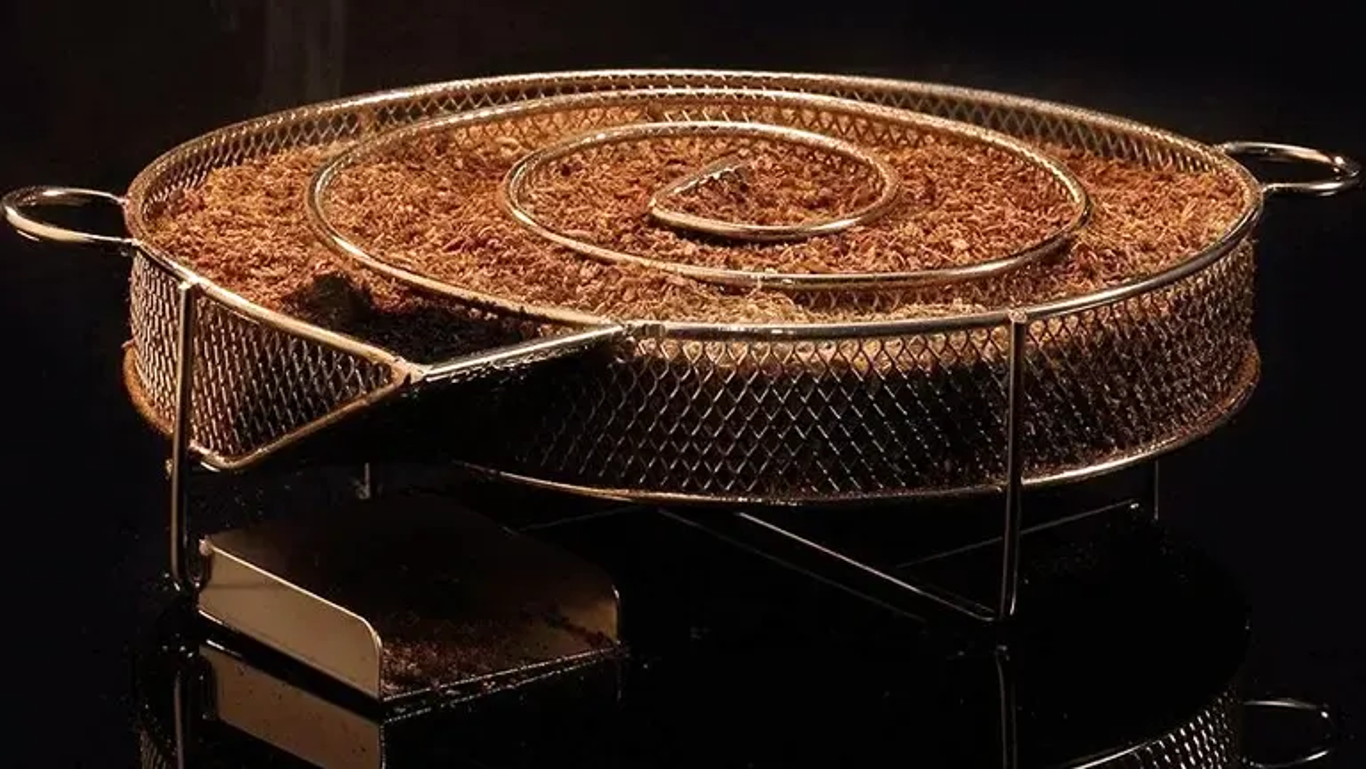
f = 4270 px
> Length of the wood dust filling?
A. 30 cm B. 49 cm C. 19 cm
C.
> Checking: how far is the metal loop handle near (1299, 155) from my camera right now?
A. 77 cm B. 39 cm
A.
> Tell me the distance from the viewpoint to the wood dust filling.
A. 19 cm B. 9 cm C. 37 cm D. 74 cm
D.
